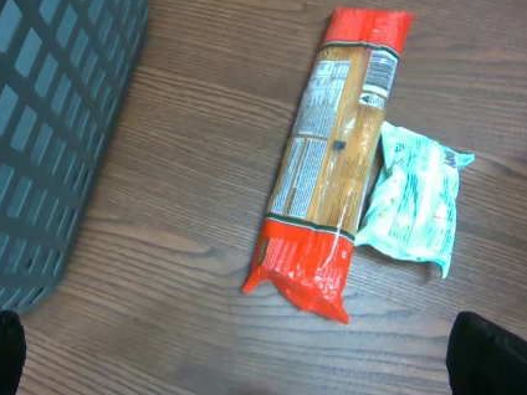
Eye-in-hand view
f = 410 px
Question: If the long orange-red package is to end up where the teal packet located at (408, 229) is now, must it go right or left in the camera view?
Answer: right

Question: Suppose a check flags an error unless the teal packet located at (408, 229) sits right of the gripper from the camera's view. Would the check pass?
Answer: yes

